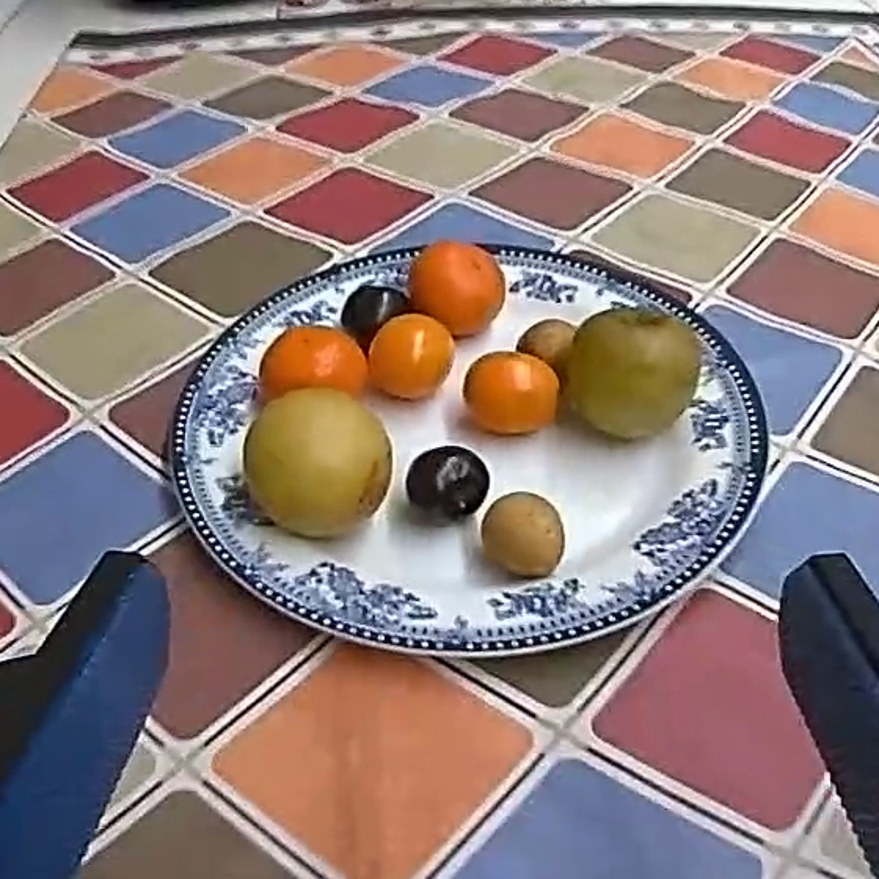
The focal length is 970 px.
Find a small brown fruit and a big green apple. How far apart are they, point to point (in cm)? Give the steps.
Small brown fruit: at (521, 534), depth ≈ 29.4 cm
Big green apple: at (633, 372), depth ≈ 33.2 cm
Difference across the image ≈ 6.3 cm
Depth difference = 33.2 − 29.4 = 3.8 cm
Distance = √(difference across the image² + depth difference²) = √(6.3² + 3.8²) = 7.4 cm
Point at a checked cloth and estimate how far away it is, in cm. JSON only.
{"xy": [609, 831], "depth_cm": 23.1}
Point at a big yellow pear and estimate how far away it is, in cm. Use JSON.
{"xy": [317, 460], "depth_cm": 29.3}
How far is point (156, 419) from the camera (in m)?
0.366
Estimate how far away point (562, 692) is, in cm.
26.8
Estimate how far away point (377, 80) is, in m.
0.650
